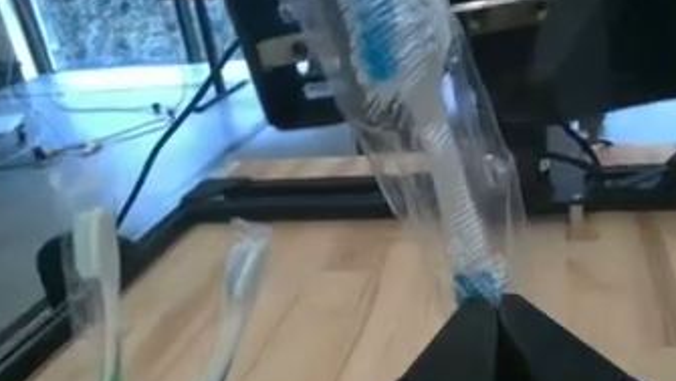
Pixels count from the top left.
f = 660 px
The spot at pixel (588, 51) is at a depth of 13.6 cm.
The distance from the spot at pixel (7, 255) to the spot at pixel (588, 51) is 320.1 cm.
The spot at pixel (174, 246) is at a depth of 71.3 cm.
